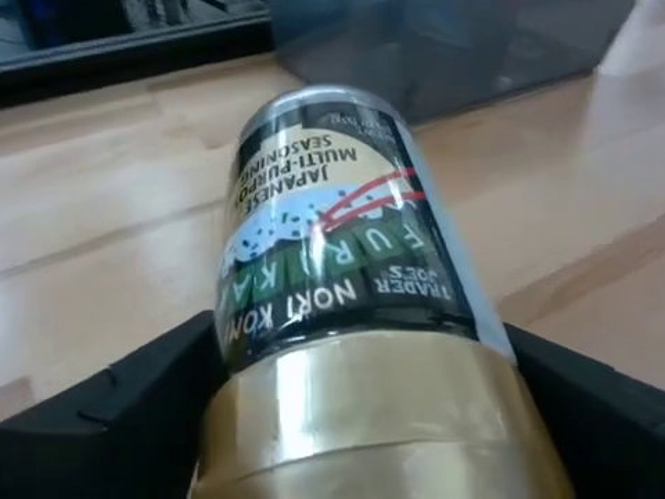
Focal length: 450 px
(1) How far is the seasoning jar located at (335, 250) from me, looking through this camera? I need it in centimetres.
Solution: About 7.8 cm from the camera.
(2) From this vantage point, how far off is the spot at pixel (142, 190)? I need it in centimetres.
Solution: About 18.2 cm.
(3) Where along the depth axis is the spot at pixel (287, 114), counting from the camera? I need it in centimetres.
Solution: Maybe 11.3 cm.
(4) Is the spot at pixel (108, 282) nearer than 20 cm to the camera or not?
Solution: Yes
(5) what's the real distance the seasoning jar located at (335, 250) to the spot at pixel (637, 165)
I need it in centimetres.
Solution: They're about 18.9 cm apart.
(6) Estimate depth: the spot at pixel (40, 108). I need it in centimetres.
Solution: Somewhere near 23.2 cm.
